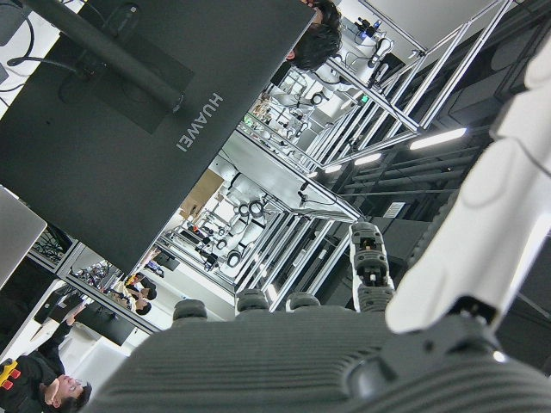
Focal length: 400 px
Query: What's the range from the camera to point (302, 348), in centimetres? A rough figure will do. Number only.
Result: 9
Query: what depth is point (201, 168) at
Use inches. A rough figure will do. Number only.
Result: 25
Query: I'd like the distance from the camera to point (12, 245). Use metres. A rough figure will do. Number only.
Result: 0.73
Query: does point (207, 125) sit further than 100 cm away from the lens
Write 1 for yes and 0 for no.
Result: 0
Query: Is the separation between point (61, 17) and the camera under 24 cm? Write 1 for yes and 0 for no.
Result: 0
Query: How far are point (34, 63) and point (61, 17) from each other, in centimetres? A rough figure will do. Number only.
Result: 24
